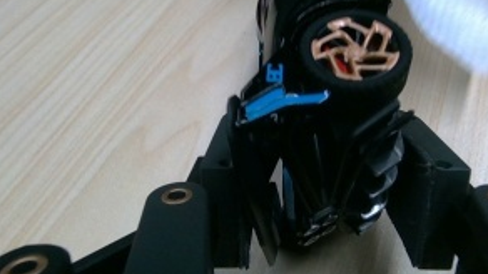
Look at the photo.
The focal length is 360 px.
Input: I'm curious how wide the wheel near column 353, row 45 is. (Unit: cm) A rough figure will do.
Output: Around 2 centimetres
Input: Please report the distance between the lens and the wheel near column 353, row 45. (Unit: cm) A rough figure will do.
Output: Around 8 centimetres
